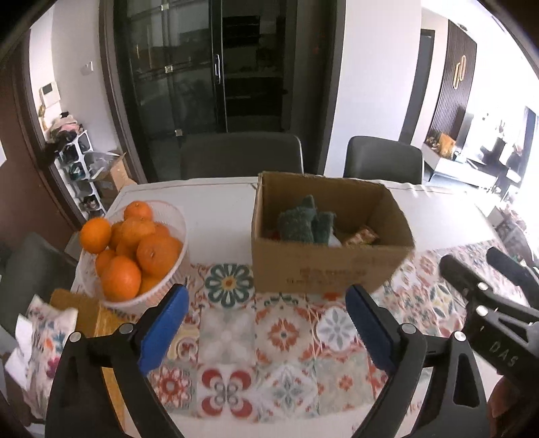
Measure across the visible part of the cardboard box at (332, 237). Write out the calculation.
Actual size ≈ 19.5 cm
Edge pixels: (331, 292), (335, 178)
Apparent size = √((335 − 331)² + (292 − 178)²) = 114 px
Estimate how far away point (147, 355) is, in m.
0.06
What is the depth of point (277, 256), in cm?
26.5
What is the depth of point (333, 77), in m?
0.99
